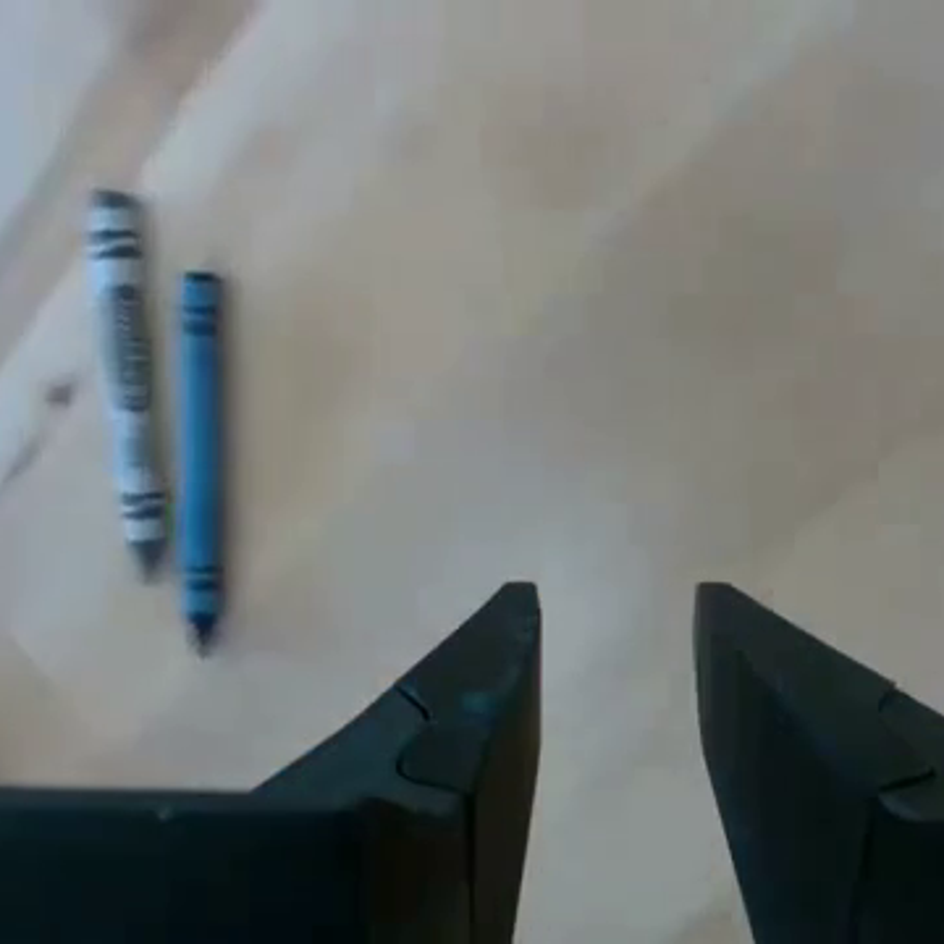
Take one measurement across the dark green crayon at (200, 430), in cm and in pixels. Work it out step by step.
Actual size ≈ 9.0 cm
Edge pixels: (200, 274), (200, 649)
Apparent size = 649 − 274 = 375 px
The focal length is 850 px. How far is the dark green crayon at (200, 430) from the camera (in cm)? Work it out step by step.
Depth = focal length × actual size / apparent size = 850 × 9.0 / 375 = 20.4 cm
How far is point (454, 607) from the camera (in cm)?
19.2
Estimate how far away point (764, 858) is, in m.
0.079
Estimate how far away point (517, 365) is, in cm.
17.8
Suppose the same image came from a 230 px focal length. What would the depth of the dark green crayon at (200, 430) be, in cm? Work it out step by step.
Depth = focal length × actual size / apparent size = 230 × 9.0 / 375 = 5.5 cm
